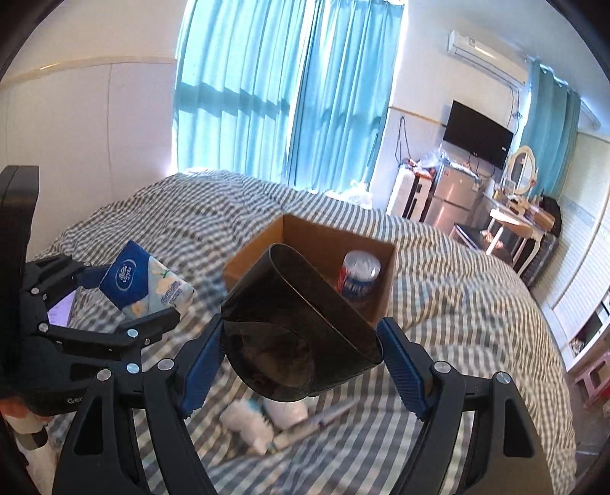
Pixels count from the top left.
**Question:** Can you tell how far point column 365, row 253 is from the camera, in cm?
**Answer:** About 38.9 centimeters.

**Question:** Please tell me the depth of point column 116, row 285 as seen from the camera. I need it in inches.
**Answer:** About 5.5 inches.

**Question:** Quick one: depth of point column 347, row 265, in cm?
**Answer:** About 36.6 centimeters.

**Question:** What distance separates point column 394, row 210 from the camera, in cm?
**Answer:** About 191.2 centimeters.

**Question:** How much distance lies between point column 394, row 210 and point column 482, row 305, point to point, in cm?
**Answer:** About 165.8 centimeters.

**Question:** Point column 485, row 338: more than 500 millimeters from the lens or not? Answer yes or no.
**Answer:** No.

